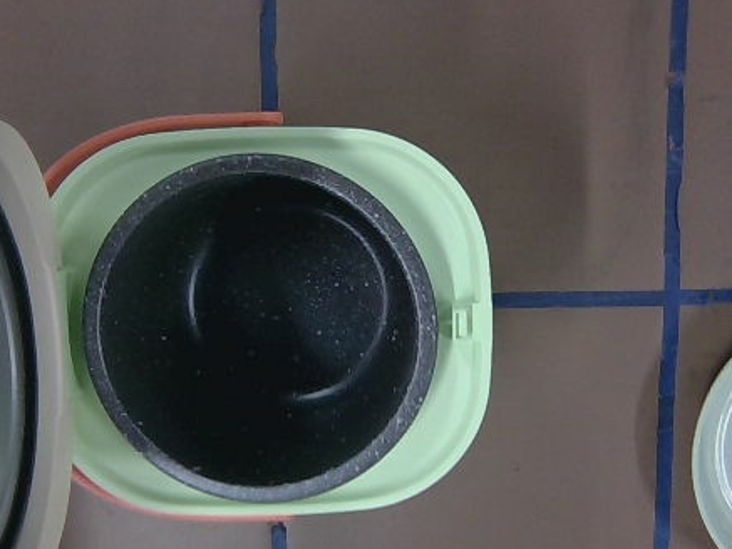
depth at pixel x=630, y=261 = 18.5 inches
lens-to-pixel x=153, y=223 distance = 12.7 inches
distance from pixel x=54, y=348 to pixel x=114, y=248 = 1.8 inches
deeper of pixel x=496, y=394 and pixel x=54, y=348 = pixel x=496, y=394
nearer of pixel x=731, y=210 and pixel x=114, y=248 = pixel x=114, y=248
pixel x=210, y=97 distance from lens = 18.6 inches
